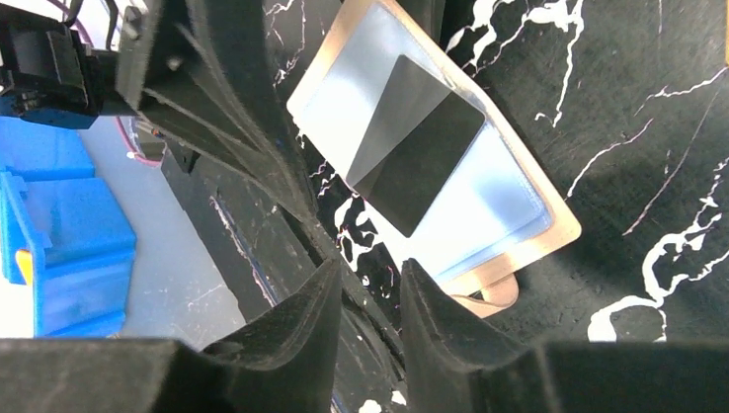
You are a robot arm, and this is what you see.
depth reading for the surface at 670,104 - 0.159 metres
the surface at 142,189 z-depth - 0.529 metres
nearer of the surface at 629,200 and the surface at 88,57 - the surface at 629,200
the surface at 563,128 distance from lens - 0.186 metres
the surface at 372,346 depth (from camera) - 0.295 metres
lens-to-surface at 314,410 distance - 0.104 metres
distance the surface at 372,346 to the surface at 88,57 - 0.351 metres
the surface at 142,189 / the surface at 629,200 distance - 0.522 metres
